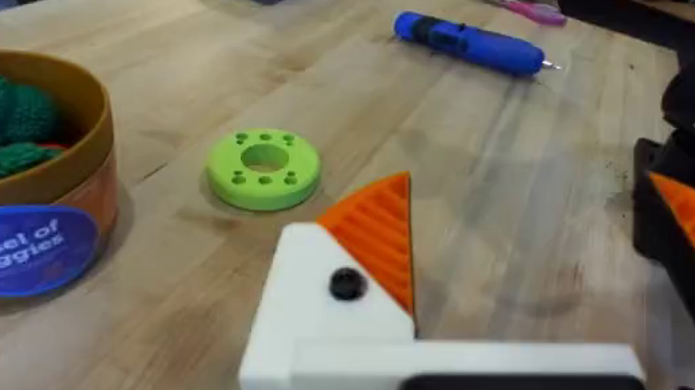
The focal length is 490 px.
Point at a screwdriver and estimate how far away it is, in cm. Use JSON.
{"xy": [469, 43], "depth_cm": 64.4}
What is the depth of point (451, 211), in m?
0.42
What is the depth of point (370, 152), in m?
0.46
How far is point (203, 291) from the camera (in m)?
0.31
